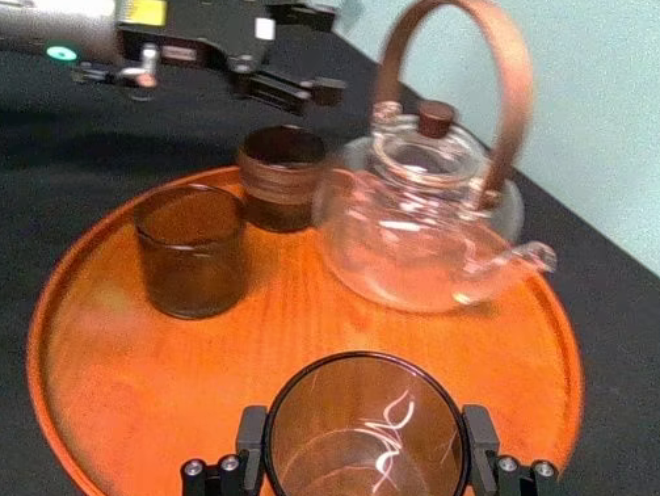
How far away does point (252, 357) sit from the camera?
0.307 meters

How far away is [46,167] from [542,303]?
0.418 m

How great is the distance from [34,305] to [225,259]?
5.09 inches

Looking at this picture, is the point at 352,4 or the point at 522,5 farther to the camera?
the point at 352,4

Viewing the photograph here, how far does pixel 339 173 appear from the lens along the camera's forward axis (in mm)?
352

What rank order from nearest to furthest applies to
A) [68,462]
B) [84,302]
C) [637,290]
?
[68,462] → [84,302] → [637,290]

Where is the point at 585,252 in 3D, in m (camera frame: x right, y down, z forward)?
(0.216, 0.004, 0.428)

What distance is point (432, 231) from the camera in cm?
31.1

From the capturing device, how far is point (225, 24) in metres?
0.358

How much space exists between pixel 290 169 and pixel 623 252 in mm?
295

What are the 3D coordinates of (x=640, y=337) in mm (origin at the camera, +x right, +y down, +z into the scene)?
(219, 63, 353)

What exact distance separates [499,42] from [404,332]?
0.584 feet

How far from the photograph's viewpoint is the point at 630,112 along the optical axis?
42.3cm

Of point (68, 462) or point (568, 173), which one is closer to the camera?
point (68, 462)

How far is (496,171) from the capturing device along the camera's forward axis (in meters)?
0.280

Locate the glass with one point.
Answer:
(366, 458)

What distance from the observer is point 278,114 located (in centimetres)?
57.9

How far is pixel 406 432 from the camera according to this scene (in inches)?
7.47
